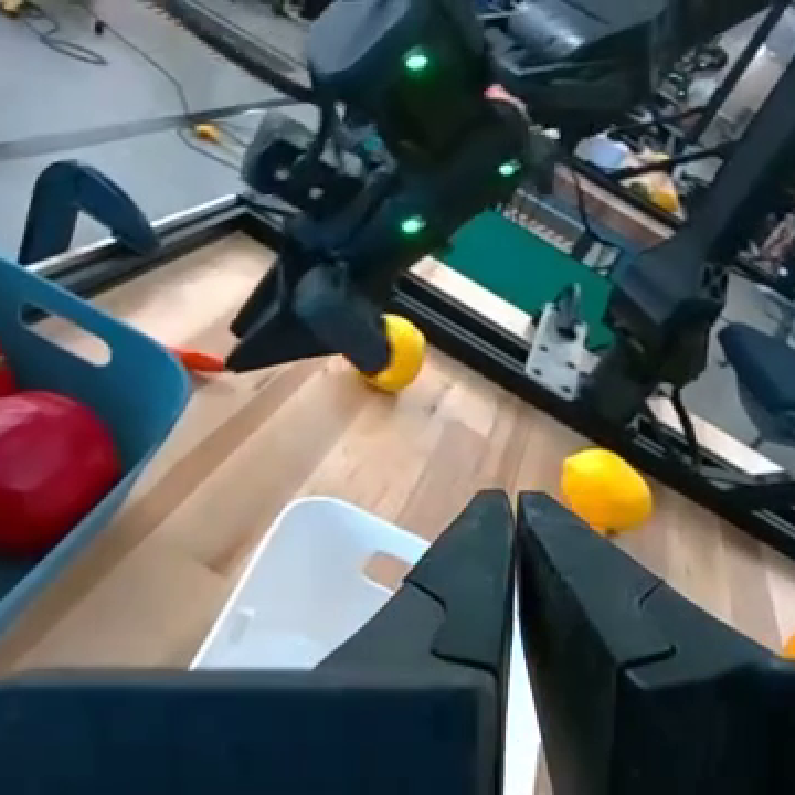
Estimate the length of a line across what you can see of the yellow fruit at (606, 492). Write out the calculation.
Actual size: about 7.2 cm
Edges: (566, 459), (643, 523)
Size in pixels = sqrt((643 - 566)^2 + (523 - 459)^2) = 100 px
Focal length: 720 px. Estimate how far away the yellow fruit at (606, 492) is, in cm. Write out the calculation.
Depth = focal length * actual size / size in pixels = 720 * 7.2 / 100 = 51.8 cm
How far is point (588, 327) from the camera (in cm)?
78.6
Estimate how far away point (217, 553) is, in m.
0.357
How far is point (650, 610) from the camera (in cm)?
6.7
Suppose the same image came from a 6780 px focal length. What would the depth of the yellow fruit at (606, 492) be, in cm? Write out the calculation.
Depth = focal length * actual size / size in pixels = 6780 * 7.2 / 100 = 488.2 cm
